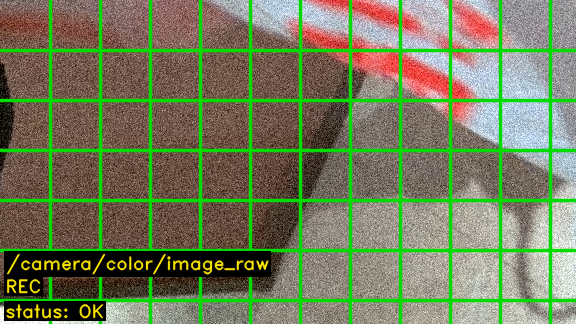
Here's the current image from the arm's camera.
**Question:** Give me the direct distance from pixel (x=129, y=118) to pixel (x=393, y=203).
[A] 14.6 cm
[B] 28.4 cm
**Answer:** B

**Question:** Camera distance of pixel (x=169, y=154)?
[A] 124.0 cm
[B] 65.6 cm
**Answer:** B

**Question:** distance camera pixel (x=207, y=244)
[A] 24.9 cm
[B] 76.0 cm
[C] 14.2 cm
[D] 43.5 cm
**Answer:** B

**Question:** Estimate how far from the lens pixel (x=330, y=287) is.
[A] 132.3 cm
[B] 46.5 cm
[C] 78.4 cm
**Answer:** C

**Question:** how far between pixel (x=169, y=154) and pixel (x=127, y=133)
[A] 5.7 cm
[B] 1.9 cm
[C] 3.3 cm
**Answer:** A

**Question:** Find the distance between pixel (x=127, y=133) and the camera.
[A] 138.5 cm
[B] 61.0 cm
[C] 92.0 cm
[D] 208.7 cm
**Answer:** B

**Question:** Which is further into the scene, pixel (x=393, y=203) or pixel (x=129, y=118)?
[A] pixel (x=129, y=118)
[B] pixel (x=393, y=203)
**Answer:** B

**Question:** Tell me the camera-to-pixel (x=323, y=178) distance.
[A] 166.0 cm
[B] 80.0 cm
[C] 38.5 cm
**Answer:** B

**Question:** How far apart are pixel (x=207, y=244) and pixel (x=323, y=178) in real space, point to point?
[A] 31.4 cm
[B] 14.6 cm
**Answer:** B

